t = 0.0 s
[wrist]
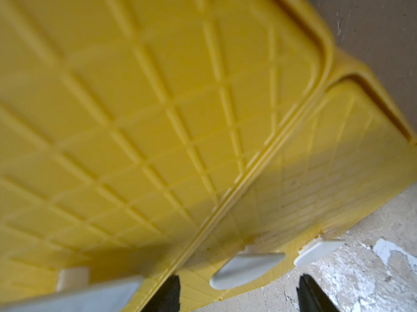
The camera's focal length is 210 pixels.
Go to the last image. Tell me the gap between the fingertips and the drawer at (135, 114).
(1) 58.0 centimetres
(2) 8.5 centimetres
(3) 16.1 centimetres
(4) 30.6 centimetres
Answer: 2
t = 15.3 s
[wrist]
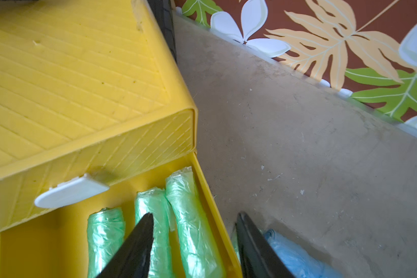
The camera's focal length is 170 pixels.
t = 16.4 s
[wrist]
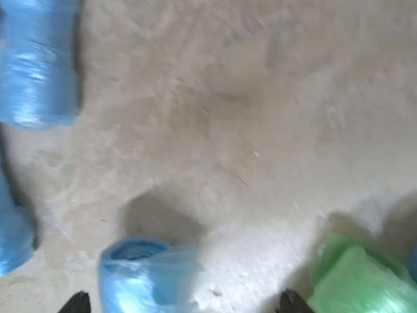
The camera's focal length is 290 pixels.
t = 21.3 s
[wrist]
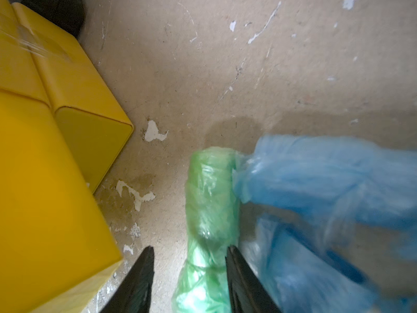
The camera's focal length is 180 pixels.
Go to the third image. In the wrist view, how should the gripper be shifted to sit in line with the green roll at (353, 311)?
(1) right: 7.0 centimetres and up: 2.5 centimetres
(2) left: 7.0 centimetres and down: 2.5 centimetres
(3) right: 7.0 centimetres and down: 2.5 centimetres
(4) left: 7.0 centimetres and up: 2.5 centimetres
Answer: 3
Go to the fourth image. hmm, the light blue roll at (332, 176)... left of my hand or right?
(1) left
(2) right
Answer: 2
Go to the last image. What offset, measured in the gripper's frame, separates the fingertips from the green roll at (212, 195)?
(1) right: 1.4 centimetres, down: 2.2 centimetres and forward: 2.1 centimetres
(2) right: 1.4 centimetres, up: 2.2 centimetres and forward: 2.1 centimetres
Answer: 2
